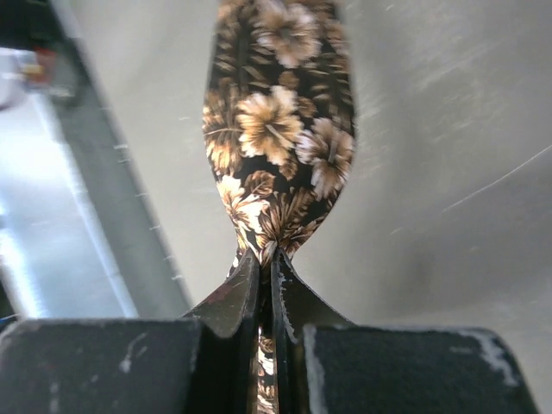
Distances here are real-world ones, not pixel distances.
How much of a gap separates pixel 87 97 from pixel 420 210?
0.372m

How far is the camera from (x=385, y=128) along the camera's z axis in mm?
192

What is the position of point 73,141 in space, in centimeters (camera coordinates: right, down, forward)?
(-25.7, -8.6, 42.6)

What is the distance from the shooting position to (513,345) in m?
0.178

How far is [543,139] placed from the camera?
151mm

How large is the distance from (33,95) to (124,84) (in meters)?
0.234

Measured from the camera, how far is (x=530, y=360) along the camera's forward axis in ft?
0.574

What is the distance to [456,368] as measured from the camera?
0.031m

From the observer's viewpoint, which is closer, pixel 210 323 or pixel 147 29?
pixel 210 323

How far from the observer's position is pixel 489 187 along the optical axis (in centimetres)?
16.8

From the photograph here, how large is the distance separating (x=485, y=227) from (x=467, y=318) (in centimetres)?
5.5

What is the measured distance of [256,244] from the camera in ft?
0.410

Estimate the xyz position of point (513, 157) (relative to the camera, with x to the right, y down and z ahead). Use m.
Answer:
(0.113, -0.025, 0.159)

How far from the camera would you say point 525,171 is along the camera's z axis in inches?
6.19

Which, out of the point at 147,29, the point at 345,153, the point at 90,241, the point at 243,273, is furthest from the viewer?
the point at 90,241

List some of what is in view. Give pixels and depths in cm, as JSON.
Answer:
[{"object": "fabric", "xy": [279, 138], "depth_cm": 12.8}]

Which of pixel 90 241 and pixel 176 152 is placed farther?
pixel 90 241
